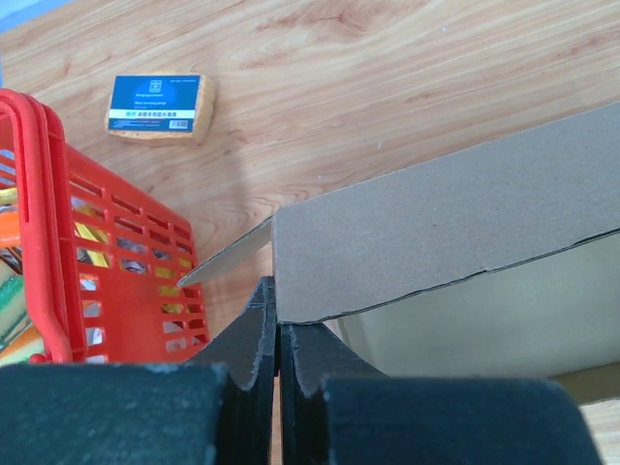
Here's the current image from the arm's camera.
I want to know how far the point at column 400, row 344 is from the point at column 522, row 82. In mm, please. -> 261
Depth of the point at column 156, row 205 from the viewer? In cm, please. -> 35.1
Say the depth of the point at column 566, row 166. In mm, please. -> 117
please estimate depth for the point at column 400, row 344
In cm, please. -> 38.4
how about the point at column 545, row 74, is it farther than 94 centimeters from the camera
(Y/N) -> N
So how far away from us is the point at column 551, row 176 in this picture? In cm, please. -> 11.6
